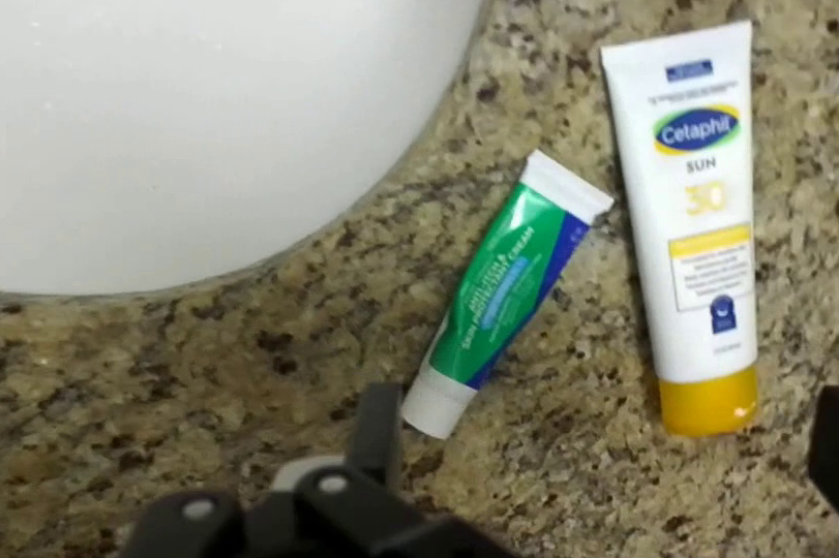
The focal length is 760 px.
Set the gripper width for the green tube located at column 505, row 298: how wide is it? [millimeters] 32
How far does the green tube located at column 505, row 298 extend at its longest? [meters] 0.115
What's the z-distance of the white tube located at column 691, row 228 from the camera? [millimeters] 293
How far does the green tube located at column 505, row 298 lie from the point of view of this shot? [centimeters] 29.3
